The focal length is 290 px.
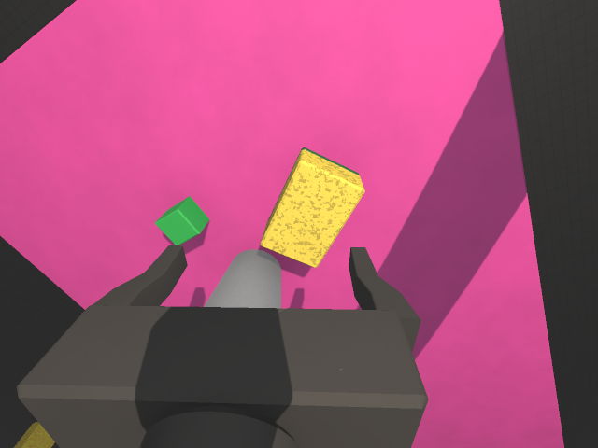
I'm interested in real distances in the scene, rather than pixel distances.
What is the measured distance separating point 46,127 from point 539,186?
61.02 inches

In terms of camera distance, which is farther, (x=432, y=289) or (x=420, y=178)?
(x=432, y=289)

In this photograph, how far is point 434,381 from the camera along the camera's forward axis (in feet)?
1.318

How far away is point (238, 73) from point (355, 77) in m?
0.090

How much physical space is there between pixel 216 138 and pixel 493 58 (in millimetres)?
222

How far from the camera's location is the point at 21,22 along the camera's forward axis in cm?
102.2

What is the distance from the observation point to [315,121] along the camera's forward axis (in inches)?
9.48

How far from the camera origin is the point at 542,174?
3.881ft

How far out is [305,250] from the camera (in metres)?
0.257

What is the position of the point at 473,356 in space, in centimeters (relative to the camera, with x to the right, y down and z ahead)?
(22.3, 16.9, 37.2)

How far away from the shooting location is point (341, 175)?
23.2cm

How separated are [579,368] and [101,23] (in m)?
2.594

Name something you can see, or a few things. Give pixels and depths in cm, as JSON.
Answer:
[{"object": "sponge", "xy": [312, 208], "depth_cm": 23.7}, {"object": "cube", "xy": [182, 221], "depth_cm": 26.1}]

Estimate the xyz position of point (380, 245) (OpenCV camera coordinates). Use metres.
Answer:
(0.083, 0.021, 0.297)

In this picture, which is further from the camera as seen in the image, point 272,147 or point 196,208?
point 196,208

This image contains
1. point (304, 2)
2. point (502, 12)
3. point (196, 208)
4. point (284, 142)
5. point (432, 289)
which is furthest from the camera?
point (502, 12)

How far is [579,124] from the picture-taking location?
1084 mm

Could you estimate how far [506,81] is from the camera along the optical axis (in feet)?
0.718
